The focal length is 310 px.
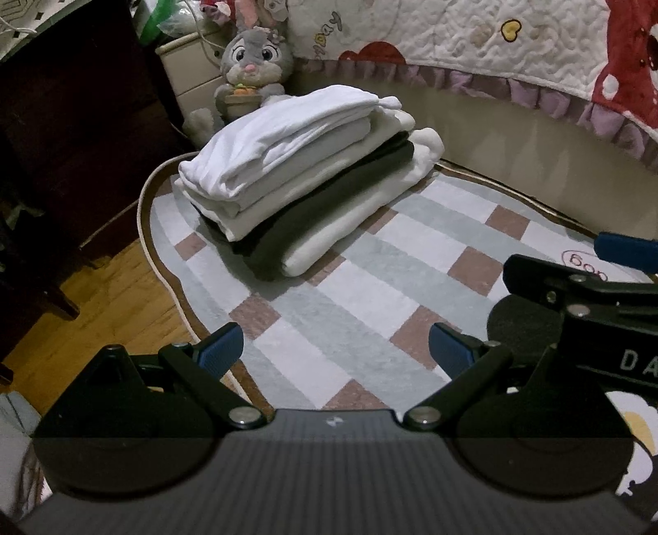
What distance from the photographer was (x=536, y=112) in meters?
0.391

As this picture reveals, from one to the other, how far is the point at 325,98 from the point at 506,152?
0.350 meters

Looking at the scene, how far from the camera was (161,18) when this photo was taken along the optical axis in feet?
1.767

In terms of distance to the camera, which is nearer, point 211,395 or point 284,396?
point 211,395

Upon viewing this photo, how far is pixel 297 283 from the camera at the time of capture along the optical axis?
0.466 meters

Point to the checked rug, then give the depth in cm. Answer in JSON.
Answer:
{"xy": [370, 288], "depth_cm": 43.6}

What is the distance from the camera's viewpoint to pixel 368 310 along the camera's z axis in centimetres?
41.5

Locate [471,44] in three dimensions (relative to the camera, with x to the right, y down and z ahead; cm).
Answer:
(23.6, -35.9, 39.0)

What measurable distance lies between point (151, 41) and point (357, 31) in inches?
22.11

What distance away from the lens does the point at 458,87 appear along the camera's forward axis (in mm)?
459

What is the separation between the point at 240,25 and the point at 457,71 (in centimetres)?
60.9

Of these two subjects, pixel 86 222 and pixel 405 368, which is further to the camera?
pixel 86 222

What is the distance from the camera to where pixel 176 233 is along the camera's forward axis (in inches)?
23.53

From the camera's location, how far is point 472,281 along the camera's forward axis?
0.413m

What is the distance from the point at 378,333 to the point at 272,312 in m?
0.156

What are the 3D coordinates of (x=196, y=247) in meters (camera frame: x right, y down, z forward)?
(-0.268, -0.017, 0.565)

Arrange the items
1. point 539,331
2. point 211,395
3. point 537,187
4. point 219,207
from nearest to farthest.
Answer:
point 211,395 < point 539,331 < point 219,207 < point 537,187

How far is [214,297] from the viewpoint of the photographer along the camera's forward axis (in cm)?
47.6
